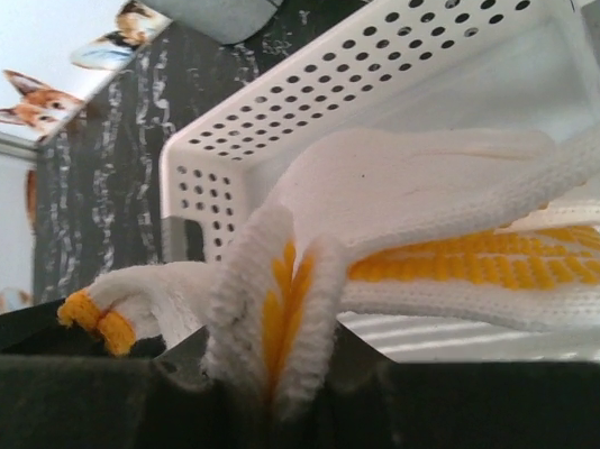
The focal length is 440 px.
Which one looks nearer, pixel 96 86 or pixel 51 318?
pixel 51 318

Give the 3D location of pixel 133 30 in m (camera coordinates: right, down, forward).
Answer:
(-0.230, -0.267, 0.599)

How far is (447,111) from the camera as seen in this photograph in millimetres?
293

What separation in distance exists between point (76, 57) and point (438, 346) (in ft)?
2.059

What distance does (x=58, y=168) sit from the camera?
69.5 centimetres

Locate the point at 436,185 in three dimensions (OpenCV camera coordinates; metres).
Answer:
(0.040, -0.011, 0.130)

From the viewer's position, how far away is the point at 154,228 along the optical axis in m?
0.498

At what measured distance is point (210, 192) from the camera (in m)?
0.376

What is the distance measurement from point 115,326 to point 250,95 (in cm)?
21.4

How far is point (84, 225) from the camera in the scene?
609 mm

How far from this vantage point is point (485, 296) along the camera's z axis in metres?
0.120

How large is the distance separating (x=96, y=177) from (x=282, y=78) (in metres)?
0.419

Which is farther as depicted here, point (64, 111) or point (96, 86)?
point (64, 111)

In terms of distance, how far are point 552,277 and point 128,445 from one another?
0.381ft

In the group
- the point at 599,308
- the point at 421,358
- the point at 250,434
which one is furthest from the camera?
the point at 421,358

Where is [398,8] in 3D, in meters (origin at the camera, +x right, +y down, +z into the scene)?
(0.055, -0.121, 0.249)

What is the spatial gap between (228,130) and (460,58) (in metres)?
0.173

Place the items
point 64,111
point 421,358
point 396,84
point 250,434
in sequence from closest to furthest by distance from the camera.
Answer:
point 250,434 < point 421,358 < point 396,84 < point 64,111

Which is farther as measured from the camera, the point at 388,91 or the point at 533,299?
the point at 388,91

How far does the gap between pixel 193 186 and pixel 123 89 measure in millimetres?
322

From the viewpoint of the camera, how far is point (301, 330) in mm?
83

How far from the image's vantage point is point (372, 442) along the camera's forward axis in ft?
0.129

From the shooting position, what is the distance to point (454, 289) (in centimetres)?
12.4
